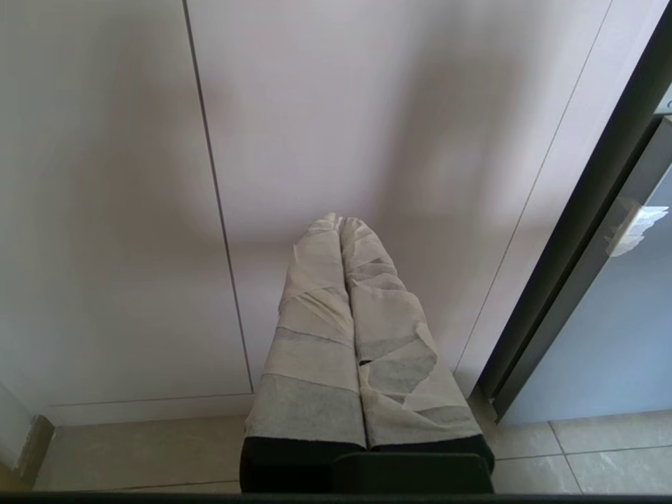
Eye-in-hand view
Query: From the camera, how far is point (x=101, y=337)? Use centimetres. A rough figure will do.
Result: I'd say 79cm.
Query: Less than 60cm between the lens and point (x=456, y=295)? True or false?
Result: false
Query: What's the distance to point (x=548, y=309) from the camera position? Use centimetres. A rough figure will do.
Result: Looks like 88cm.
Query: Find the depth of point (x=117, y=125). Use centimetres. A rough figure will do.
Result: Point (x=117, y=125) sits about 53cm away.
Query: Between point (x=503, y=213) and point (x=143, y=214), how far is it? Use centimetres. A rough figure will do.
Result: Roughly 54cm.
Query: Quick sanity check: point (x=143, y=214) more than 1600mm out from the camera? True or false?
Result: false
